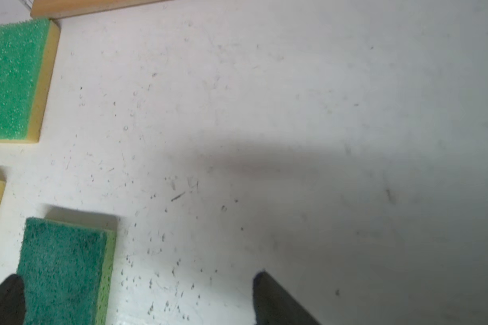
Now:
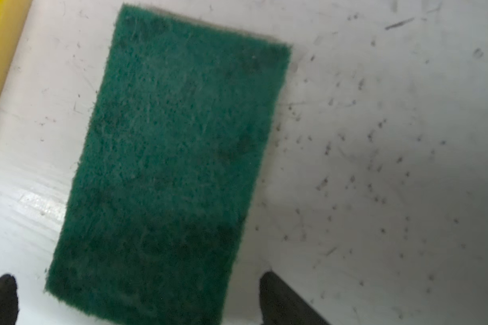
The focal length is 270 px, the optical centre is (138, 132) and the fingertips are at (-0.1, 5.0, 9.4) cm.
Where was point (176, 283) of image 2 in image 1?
out of view
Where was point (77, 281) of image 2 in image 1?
out of view
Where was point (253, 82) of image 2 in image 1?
[85, 255]
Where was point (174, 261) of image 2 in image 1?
out of view
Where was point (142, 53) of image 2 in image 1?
[35, 244]
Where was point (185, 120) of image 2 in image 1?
[55, 282]
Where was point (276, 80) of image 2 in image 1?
[96, 252]
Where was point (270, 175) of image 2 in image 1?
[120, 306]
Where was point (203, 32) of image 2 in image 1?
[61, 228]
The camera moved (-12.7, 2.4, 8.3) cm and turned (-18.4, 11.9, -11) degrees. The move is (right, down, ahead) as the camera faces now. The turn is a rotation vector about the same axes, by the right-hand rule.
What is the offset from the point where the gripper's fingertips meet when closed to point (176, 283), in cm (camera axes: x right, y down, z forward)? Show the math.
In image 1: out of view, so can't triangulate
Depth ≈ 10.2 cm
Right of the camera ≈ 1.4 cm
Down from the camera ≈ 5.3 cm
Offset = (right, down, depth) - fingertips = (1.4, 5.3, 10.2) - (-0.1, 5.0, 9.4) = (1.5, 0.3, 0.8) cm
Is that point where the fingertips would close? maybe
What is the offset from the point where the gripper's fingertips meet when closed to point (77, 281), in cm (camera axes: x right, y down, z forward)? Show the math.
In image 1: out of view, so can't triangulate
Depth ≈ 10.9 cm
Right of the camera ≈ -2.5 cm
Down from the camera ≈ 5.7 cm
Offset = (right, down, depth) - fingertips = (-2.5, 5.7, 10.9) - (-0.1, 5.0, 9.4) = (-2.4, 0.7, 1.5) cm
Is that point where the fingertips would close? maybe
